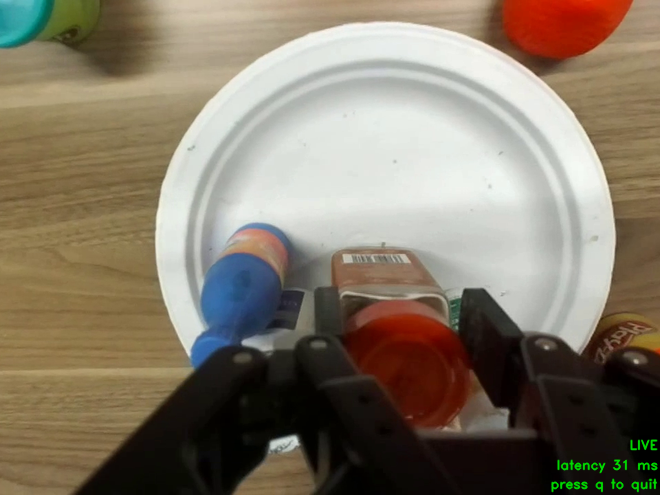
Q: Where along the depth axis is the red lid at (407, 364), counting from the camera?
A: 15.5 centimetres
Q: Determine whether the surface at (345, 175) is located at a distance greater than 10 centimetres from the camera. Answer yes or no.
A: Yes
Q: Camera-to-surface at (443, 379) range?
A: 15.6 centimetres
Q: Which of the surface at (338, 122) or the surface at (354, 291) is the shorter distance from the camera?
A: The surface at (354, 291)
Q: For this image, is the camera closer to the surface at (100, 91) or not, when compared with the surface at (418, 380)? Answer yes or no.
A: No
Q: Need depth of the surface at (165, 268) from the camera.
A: 25.4 centimetres
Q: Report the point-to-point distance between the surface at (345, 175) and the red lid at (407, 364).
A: 12.2 centimetres
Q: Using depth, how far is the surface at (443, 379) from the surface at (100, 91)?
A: 21.4 centimetres
